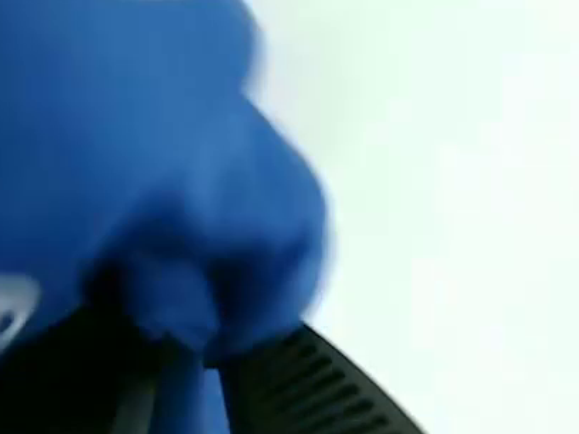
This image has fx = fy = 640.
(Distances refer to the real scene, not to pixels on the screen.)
How much distance lies between point (x=420, y=334) and point (x=511, y=153), point to point?
4.9 cm.
How much distance lies between point (x=43, y=430) and point (x=341, y=46), point to point?
9.6 cm.
How much distance lies between point (x=132, y=427) and point (x=294, y=360), point to point?
2.8 cm.
Say whether point (x=294, y=360) sits closer to the lens than point (x=511, y=153) does. Write 1 for yes and 0 for no.
1
For this image, determine the depth of point (x=335, y=336).
16.3 cm.
Is point (x=341, y=46) farther from the camera than point (x=43, y=430)? Write 1 for yes and 0 for no.
1
